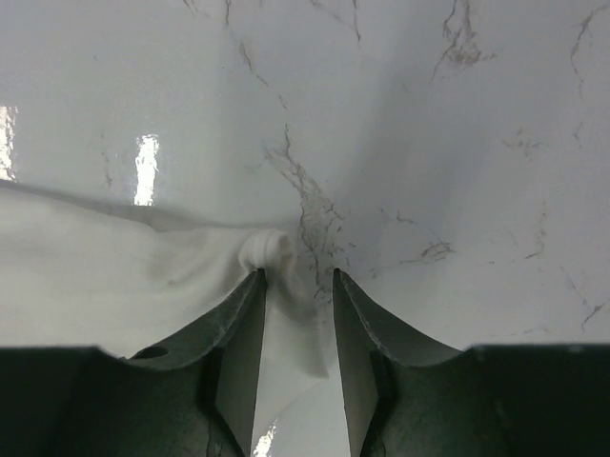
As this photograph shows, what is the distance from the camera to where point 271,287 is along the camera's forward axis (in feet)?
0.505

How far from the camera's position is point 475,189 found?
14.0 cm

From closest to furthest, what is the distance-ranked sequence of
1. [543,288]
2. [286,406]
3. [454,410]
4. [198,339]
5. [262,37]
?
[454,410] → [198,339] → [262,37] → [543,288] → [286,406]

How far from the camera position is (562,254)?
0.476ft

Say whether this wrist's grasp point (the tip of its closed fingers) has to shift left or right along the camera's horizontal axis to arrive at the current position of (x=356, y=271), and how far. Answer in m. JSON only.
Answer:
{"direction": "right", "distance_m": 0.024}

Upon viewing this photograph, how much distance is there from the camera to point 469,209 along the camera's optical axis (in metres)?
0.142

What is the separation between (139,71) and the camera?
0.439ft

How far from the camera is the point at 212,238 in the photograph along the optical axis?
5.91 inches

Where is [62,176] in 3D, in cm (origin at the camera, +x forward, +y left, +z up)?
(14.7, 9.6, 2.1)

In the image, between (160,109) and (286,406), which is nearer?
(160,109)

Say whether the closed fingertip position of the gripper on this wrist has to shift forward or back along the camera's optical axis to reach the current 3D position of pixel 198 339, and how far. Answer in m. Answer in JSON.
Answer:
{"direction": "back", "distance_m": 0.066}

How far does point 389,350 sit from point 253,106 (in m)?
0.099

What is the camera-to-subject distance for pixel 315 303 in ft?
0.516

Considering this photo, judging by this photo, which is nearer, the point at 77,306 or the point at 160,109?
the point at 160,109

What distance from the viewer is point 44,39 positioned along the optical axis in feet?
0.434

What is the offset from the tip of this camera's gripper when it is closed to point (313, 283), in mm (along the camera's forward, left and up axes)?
(6, -6, -2)

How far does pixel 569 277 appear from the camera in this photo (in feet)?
0.485

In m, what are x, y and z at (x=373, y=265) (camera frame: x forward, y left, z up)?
(0.151, -0.028, -0.014)

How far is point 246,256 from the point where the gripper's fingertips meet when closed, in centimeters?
2.3

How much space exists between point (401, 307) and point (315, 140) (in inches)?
3.06

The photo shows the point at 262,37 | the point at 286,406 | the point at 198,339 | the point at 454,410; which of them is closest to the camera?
the point at 454,410

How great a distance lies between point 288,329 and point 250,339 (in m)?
0.065

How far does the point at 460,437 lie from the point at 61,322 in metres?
0.179

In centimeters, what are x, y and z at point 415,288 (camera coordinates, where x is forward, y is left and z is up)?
(15.3, -4.6, -2.4)

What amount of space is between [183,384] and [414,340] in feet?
0.173

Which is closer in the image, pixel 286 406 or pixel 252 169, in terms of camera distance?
pixel 252 169

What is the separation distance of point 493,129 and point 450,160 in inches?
0.70
